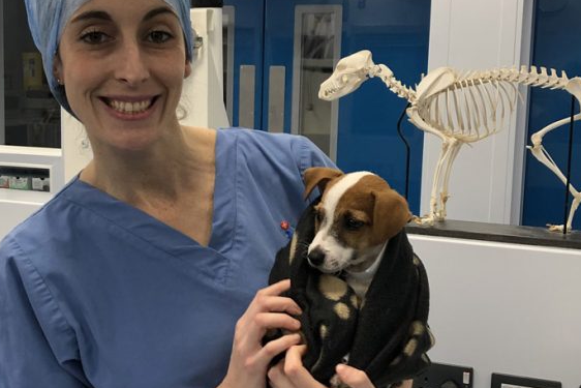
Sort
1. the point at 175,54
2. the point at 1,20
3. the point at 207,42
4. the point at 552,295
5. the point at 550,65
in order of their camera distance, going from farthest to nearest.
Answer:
the point at 1,20, the point at 550,65, the point at 207,42, the point at 552,295, the point at 175,54

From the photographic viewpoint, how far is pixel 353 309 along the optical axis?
0.87 metres

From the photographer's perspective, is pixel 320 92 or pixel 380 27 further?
pixel 380 27

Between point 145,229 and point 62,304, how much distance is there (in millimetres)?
142

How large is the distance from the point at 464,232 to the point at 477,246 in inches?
2.2

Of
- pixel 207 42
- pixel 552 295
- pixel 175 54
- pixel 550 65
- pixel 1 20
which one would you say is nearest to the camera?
pixel 175 54

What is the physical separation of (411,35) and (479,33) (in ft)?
1.35

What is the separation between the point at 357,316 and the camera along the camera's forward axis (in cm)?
87

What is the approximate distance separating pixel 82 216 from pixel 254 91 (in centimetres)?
274

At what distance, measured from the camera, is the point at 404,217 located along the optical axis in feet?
2.77

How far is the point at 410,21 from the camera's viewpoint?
339 centimetres

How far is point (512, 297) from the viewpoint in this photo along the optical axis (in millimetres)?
1574

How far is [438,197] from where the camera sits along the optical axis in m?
1.85

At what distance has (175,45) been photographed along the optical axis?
2.96ft

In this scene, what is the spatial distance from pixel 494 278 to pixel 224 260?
77cm

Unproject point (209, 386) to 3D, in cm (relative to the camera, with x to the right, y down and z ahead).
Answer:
(-10, 24, 96)

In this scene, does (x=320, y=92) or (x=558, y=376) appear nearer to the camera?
(x=558, y=376)

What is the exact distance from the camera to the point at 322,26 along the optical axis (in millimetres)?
3545

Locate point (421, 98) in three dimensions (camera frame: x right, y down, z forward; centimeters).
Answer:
(32, -24, 191)

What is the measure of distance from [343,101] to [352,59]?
5.23 ft

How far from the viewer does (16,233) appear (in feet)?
3.17

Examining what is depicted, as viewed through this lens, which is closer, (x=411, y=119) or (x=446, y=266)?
(x=446, y=266)

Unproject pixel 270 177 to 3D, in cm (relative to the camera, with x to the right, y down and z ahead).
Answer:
(-3, -2, 110)
